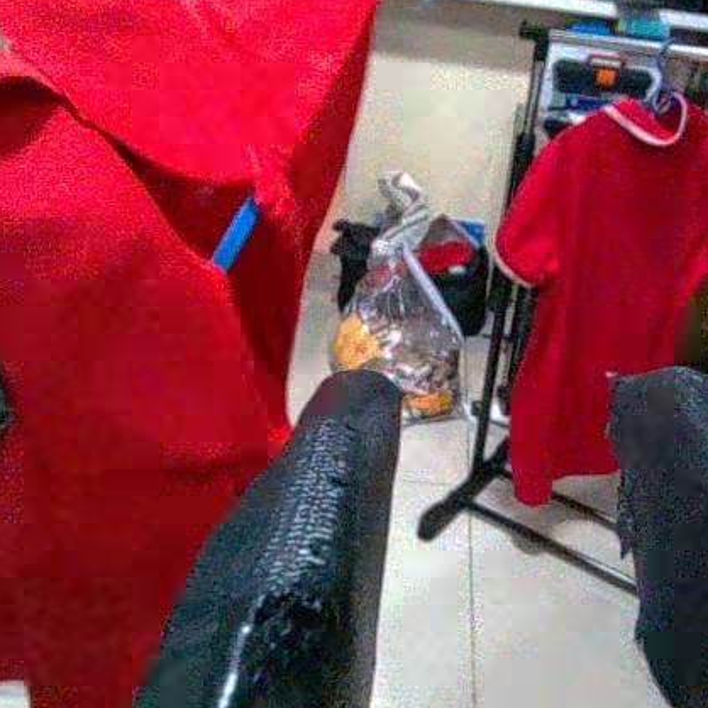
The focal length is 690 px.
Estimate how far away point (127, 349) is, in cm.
23.3
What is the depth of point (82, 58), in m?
0.254
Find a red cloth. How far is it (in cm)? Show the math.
Pixel: (605, 241)
Edges: (512, 468), (661, 119)
Size in the image = √((661 - 512)² + (468 - 119)²) = 379 px
Real size ≈ 60.6 cm
Distance from the camera = focal length · real size / size in the image = 690 · 60.6 / 379 = 110.3 cm
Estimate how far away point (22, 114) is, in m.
0.240
